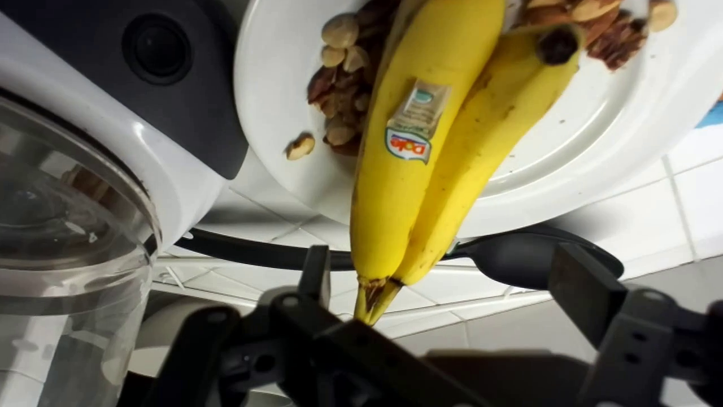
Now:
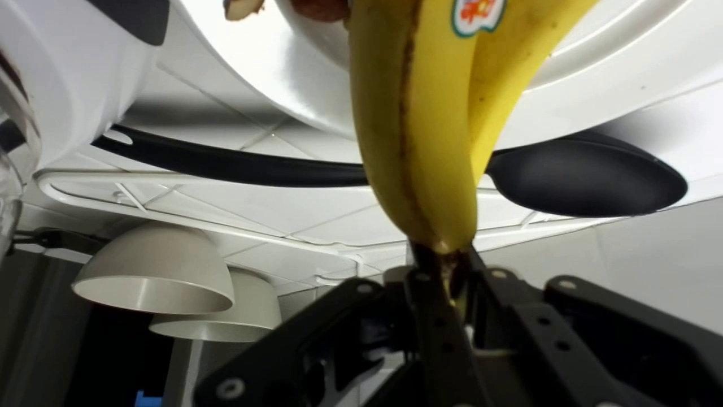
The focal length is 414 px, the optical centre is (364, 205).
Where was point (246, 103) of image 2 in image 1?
[286, 208]
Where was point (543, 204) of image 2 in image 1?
[515, 280]
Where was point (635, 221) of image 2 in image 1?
hidden
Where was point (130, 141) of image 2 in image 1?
[191, 237]
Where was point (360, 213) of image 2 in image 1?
hidden
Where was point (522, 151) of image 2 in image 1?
[494, 239]
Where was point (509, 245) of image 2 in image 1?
[498, 312]
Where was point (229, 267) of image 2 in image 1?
hidden
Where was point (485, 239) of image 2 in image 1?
[473, 310]
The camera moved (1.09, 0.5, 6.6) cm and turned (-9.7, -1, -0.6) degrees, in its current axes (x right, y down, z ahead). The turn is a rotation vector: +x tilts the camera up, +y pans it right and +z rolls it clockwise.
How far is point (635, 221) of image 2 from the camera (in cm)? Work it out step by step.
In image 1: hidden, so can't triangulate
Estimated depth ≈ 33.4 cm
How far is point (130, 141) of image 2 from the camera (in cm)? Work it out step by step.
In image 1: (191, 237)
Lens distortion: small
With the camera's turn undone = (191, 237) rotated by (9.7, 1, 0.6) degrees = (199, 165)
Shift in x = 199 − 130 = 69 px
Pixels from centre = 199 − 364 = -165 px
Depth = (focal length × move right − pixels from centre × move ahead) ÷ shift = (414 × 1.09 − (-165) × 6.6) ÷ 69 = (451.26 − (-1089)) ÷ 69 = 1540.26 ÷ 69 = 22.3 cm
